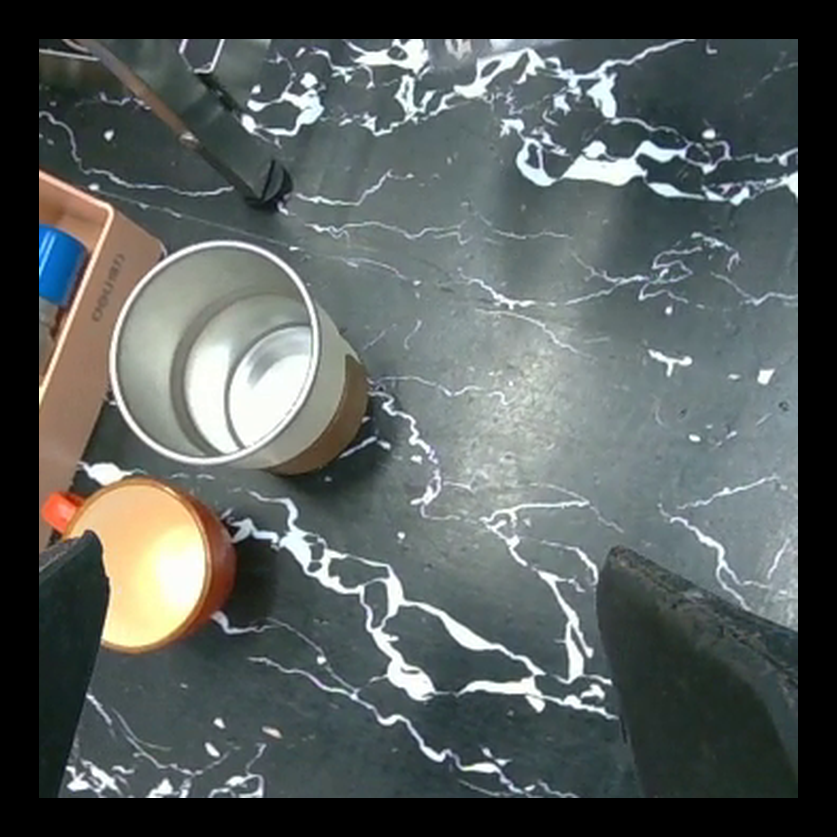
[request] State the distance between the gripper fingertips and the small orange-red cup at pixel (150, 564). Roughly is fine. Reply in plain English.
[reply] 18 centimeters from the fingertips.
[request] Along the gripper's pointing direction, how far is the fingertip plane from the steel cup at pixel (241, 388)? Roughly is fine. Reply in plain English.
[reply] 18 centimeters ahead.
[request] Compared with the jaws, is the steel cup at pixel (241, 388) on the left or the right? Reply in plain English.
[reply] That's left.
